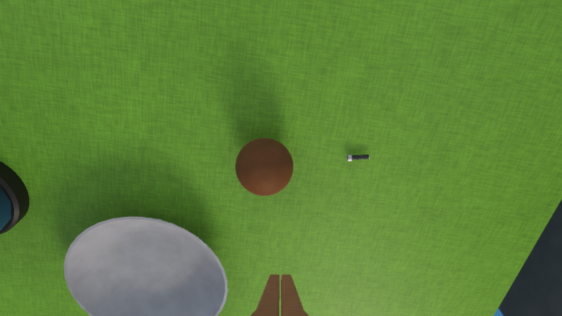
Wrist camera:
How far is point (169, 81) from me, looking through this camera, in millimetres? 336 mm.
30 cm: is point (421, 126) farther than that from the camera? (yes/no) Yes.
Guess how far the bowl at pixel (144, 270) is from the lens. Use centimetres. 42.8 cm.
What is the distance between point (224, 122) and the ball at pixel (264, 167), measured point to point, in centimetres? 6.9 cm.
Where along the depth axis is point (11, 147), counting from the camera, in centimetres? 36.6 cm.
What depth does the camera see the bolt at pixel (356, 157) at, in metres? 0.362 m.
